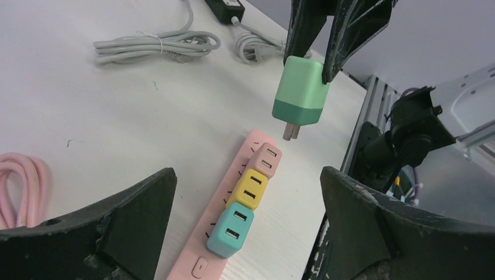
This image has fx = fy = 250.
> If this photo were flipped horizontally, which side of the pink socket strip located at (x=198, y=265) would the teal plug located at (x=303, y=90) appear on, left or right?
left
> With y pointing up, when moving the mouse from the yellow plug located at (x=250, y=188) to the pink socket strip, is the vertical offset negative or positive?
negative
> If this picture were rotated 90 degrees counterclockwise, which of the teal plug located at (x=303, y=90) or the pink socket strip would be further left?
the teal plug
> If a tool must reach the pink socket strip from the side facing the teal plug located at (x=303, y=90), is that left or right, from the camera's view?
right
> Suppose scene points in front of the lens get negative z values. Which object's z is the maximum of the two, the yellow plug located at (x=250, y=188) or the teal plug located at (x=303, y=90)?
the teal plug
